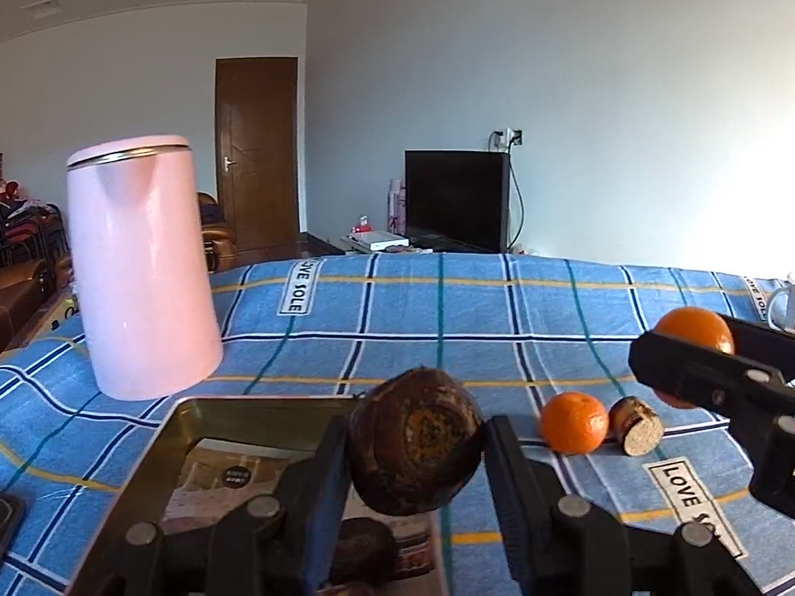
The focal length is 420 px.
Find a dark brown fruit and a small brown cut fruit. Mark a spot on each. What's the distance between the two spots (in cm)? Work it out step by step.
Dark brown fruit: pixel (412, 442), depth ≈ 10.5 cm
Small brown cut fruit: pixel (637, 436), depth ≈ 24.8 cm
Offset across the image ≈ 15.5 cm
Depth offset = 24.8 − 10.5 = 14.3 cm
Total distance = √(offset across the image² + depth offset²) = √(15.5² + 14.3²) = 21.1 cm
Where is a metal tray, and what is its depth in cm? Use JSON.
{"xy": [183, 422], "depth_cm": 23.1}
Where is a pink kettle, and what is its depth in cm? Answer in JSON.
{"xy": [142, 271], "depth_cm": 28.1}
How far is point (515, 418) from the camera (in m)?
0.298
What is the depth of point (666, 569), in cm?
6.0
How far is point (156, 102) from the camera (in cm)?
305.7
